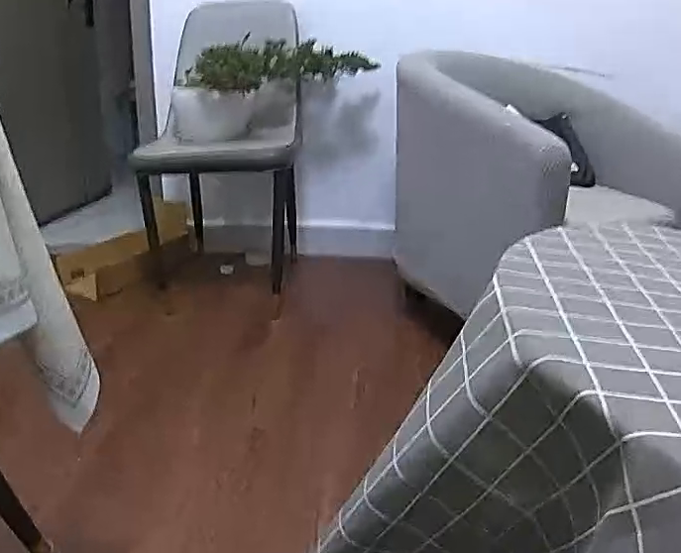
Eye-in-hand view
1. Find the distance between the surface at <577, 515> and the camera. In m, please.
0.317
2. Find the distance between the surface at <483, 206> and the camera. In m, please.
1.201
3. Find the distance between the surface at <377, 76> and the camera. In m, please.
1.778
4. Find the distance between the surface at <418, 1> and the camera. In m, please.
1.684
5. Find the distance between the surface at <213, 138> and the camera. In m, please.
1.526
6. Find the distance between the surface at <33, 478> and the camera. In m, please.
0.947
